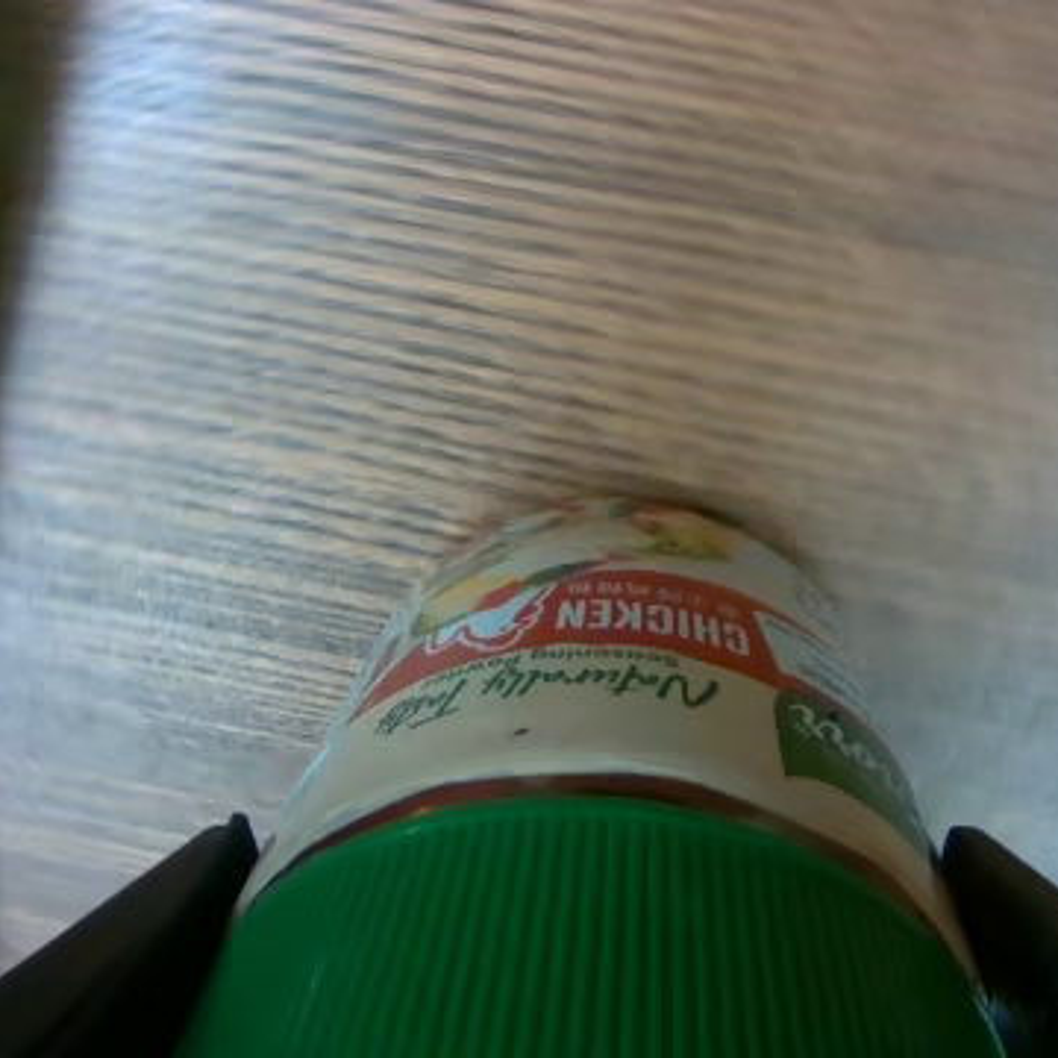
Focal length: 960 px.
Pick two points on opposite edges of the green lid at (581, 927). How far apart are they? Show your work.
Real size ≈ 4.9 cm
Opposite edges: (236, 927), (924, 927)
Apparent size = 924 - 236 = 688 px
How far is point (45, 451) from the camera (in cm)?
12.8
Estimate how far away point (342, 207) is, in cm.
11.3
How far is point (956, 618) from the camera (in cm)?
12.8
